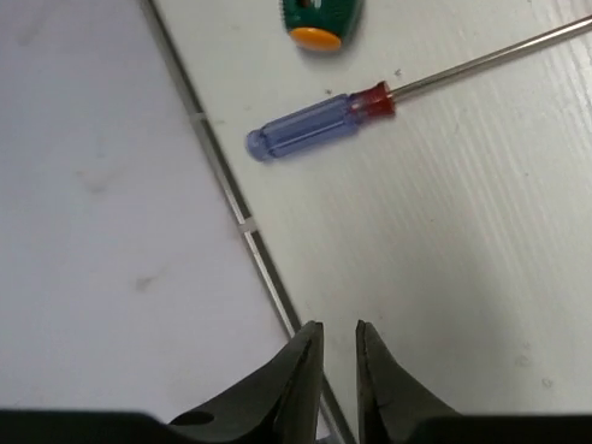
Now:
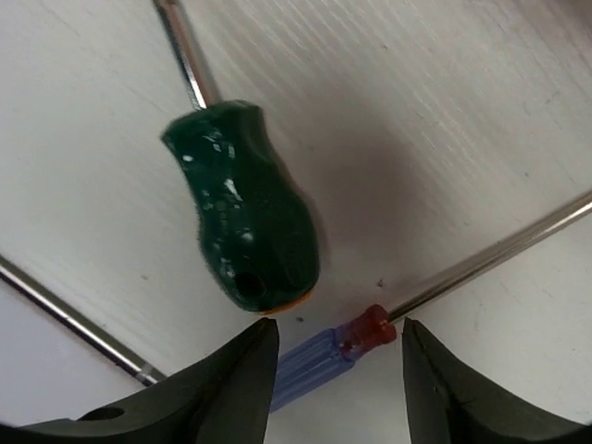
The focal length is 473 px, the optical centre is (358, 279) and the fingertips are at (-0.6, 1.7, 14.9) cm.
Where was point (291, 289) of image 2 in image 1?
[333, 9]
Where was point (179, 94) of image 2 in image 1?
out of view
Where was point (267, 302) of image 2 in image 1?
[313, 12]
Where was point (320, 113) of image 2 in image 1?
out of view
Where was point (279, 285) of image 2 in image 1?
[326, 1]
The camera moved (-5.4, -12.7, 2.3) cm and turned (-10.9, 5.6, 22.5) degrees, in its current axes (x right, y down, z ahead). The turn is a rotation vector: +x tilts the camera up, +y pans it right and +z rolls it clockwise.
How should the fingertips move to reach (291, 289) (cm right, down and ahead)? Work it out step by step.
Same point in image 1: (333, 9)
Lens distortion: small
With the camera's turn undone = (333, 9) rotated by (10.9, -5.6, -22.5) degrees = (142, -86)
Parallax in y = -86 - 289 = -375 px
Pixels from centre = -86 - 279 = -365 px
Depth = (focal length · move down - pixels from centre · move ahead) / parallax = (473 · (-12.7) - (-365) · 2.3) / (-375) = (-6007.1 - (-839.5)) / (-375) = -5167.6 / (-375) = 13.8 cm
Right of the camera = (x - centre x) · depth / focal length = (291 - 358) · 13.8 / 473 = -2.0 cm
Down from the camera = (y - centre y) · depth / focal length = (289 - 279) · 13.8 / 473 = 0.3 cm
From the fingertips = (right, down, depth) - fingertips = (-2.0, 0.3, 13.8) - (-0.6, 1.7, 14.9) = (-1.4, -1.4, -1.1) cm
Between the fingers? maybe
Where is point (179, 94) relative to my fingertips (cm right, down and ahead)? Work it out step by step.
Same point in image 1: out of view, so can't triangulate
Estimated depth ≈ 14.1 cm
Right of the camera = (x - centre x) · depth / focal length = (179 - 358) · 14.1 / 473 = -5.3 cm
Down from the camera = (y - centre y) · depth / focal length = (94 - 279) · 14.1 / 473 = -5.5 cm
From the fingertips = (right, down, depth) - fingertips = (-5.3, -5.5, 14.1) - (-0.6, 1.7, 14.9) = (-4.7, -7.2, -0.8) cm
Between the fingers? no
